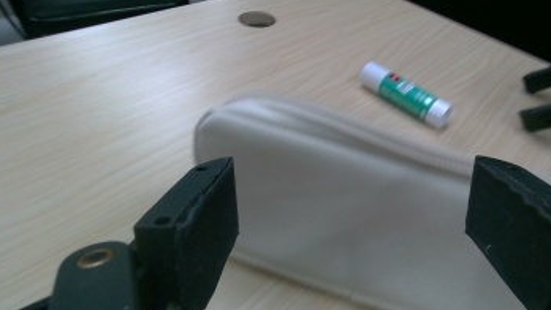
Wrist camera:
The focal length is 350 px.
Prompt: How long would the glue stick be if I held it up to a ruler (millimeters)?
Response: 98

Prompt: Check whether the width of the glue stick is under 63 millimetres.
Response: yes

